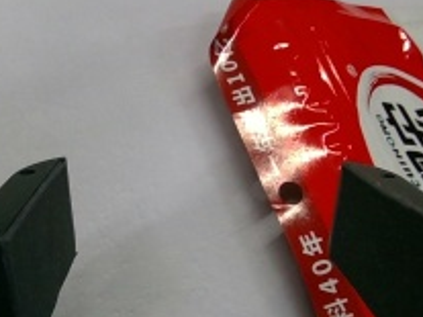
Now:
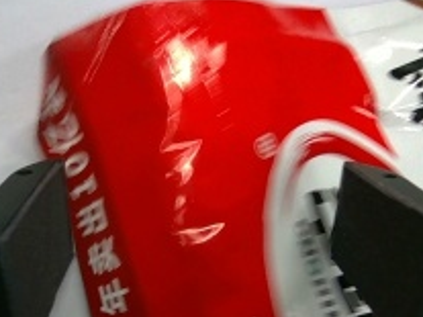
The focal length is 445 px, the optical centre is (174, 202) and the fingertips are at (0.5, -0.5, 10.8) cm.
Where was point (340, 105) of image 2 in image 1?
[398, 59]
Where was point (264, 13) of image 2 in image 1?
[342, 5]
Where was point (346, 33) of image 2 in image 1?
[399, 22]
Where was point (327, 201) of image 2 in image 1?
[396, 109]
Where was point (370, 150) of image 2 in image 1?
out of view
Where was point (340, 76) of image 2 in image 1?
[397, 43]
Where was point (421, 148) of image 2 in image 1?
out of view
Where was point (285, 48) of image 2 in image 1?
[357, 24]
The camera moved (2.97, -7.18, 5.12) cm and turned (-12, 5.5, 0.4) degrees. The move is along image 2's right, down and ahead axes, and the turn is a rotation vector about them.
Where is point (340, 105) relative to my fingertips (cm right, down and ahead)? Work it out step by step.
Match in image 1: (398, 59)
Lens distortion: small
Without the rotation = (398, 59) rotated by (12, -5.5, -0.4) degrees = (363, -45)
Parallax in y = -45 - 105 = -150 px
Pixels from centre = -45 - 202 = -247 px
Depth = (focal length * move down - pixels from centre * move ahead) / parallax = (445 * (-7.18) - (-247) * 5.12) / (-150) = (-3195.1 - (-1264.64)) / (-150) = -1930.46 / (-150) = 12.9 cm
Right of the camera = (x - centre x) * depth / focal length = (340 - 174) * 12.9 / 445 = 4.8 cm
Down from the camera = (y - centre y) * depth / focal length = (105 - 202) * 12.9 / 445 = -2.8 cm
Offset = (right, down, depth) - fingertips = (4.8, -2.8, 12.9) - (0.5, -0.5, 10.8) = (4.3, -2.3, 2.1) cm
Would closing now pinch that exact spot? no
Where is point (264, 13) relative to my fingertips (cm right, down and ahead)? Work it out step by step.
Match in image 1: (342, 5)
Lens distortion: small
Without the rotation = (342, 5) rotated by (12, -5.5, -0.4) degrees = (310, -112)
Parallax in y = -112 - 13 = -125 px
Pixels from centre = -112 - 202 = -314 px
Depth = (focal length * move down - pixels from centre * move ahead) / parallax = (445 * (-7.18) - (-314) * 5.12) / (-125) = (-3195.1 - (-1607.68)) / (-125) = -1587.42 / (-125) = 12.7 cm
Right of the camera = (x - centre x) * depth / focal length = (264 - 174) * 12.7 / 445 = 2.6 cm
Down from the camera = (y - centre y) * depth / focal length = (13 - 202) * 12.7 / 445 = -5.4 cm
Offset = (right, down, depth) - fingertips = (2.6, -5.4, 12.7) - (0.5, -0.5, 10.8) = (2.1, -4.9, 1.9) cm
Would closing now pinch that exact spot? no
